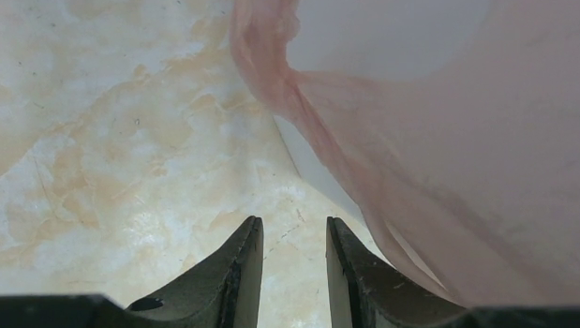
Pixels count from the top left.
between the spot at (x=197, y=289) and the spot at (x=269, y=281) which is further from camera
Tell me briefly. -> The spot at (x=269, y=281), by depth.
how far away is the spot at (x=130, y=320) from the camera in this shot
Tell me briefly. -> Maybe 0.042 m.
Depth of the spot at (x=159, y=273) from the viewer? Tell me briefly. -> Depth: 0.235 m.
